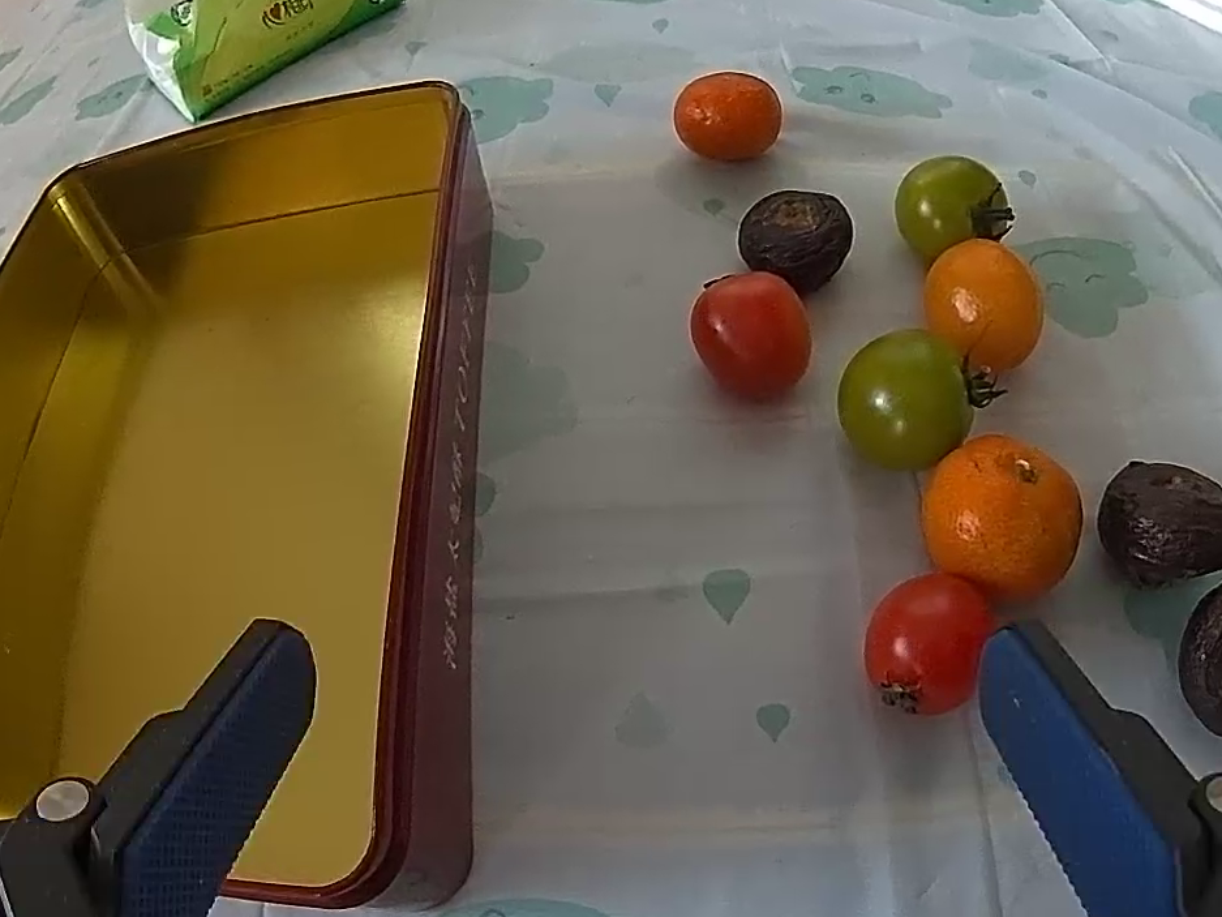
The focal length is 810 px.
In the wrist camera image, does the small red tomato @ (750, 329) need to be moved right or left to be at the dark brown fruit @ (1170, 523)?
Right.
Would the small red tomato @ (750, 329) turn out narrow enough for fingers spreading to 0.064 metres? Reply YES or NO.
YES.
With respect to the dark brown fruit @ (1170, 523), does the small red tomato @ (750, 329) appear down or up in the frame?
Up.
